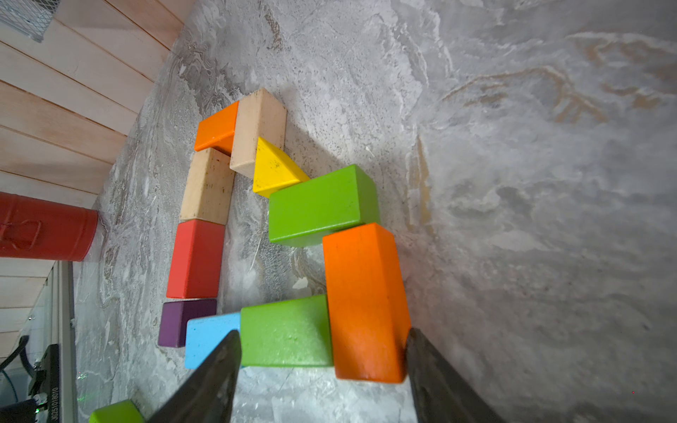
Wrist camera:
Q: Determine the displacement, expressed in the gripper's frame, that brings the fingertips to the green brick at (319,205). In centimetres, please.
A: left by 0.4, up by 3.2, forward by 5.2
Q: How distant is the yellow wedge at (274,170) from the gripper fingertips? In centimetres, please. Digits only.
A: 10.0
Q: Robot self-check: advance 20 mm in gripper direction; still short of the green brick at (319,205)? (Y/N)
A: Y.
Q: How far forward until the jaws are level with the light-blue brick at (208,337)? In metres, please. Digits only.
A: 0.038
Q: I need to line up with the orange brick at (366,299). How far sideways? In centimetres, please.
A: right by 1.7
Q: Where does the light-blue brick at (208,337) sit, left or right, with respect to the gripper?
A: left
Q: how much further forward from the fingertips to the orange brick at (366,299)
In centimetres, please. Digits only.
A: 1.2
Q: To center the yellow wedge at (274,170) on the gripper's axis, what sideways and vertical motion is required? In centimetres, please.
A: left by 3.4, up by 4.0
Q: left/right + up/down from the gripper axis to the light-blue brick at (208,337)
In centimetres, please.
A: left by 7.5, down by 4.9
